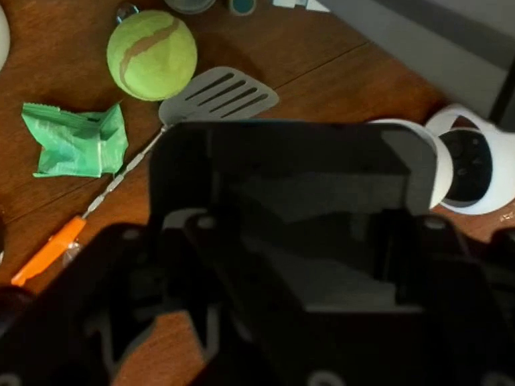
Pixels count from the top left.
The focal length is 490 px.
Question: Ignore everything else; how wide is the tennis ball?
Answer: 0.061 metres.

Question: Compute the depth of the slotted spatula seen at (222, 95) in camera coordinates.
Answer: 0.376 metres.

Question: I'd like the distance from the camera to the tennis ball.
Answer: 0.320 metres.

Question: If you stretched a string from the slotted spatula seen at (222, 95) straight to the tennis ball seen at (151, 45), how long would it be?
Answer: 0.079 metres.

